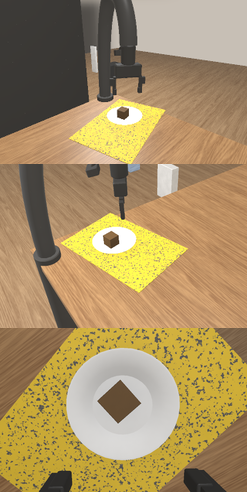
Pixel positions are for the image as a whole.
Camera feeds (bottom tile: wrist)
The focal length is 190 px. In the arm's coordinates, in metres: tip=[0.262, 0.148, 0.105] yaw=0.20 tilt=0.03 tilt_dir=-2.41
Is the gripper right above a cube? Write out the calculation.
Cube: pixel (119, 401)
Going straight down, the gripper lands at: (123, 431)
Error right in the image ~ -0.006 m
Error up in the image ~ 0.048 m
Image right, in the arm's axes = (cos(yaw), sin(yaw)) = (cos(0.20), sin(0.20)) = (0.980, 0.199)
Image up, in the arm's axes = (-sin(yaw), cos(yaw)) = (-0.199, 0.980)
Move = error right * image right + error up * image up = -0.006 * (0.980, 0.199) + 0.048 * (-0.199, 0.980) = (-0.015, 0.046) m
Goal = tip + move = (0.262, 0.148) + (-0.015, 0.046) = (0.247, 0.194) m
Distance to move = sqrt((-0.015)**2 + 0.046**2) = 0.048 m
Lined up (within 0.02 m)? 0.048 >= 0.02, so no
